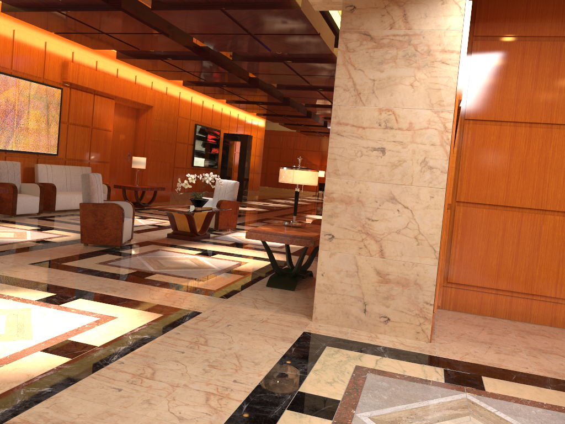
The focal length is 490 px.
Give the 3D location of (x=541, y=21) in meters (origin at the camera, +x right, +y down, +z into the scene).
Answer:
(2.40, -1.58, 4.54)

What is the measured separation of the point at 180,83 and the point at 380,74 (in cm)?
1240

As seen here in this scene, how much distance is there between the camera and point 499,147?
4658 millimetres

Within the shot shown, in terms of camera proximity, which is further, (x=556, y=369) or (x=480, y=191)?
(x=480, y=191)

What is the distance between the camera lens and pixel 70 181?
10.6 meters

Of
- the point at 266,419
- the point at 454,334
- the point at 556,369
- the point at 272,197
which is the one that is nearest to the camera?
the point at 266,419

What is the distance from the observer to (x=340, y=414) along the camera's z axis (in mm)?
2510

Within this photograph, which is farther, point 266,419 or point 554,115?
point 554,115

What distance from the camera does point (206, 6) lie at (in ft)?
21.5

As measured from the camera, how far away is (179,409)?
2.41 m

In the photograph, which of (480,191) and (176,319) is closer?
(176,319)

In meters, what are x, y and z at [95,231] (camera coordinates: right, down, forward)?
(-2.46, 0.51, 6.44)

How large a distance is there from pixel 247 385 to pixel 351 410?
0.59 metres

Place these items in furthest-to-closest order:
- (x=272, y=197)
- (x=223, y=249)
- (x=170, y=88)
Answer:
(x=272, y=197) → (x=170, y=88) → (x=223, y=249)

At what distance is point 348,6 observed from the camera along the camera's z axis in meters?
3.94

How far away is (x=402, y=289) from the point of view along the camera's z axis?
3.84 metres

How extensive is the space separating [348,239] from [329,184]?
475mm

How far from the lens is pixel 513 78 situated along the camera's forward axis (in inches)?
182

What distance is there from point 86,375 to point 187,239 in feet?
16.7

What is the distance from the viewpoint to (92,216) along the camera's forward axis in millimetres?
6426

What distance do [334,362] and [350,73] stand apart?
2.21m

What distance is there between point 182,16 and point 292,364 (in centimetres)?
545

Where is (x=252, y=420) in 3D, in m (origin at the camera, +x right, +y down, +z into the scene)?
(-0.14, 1.11, 2.38)
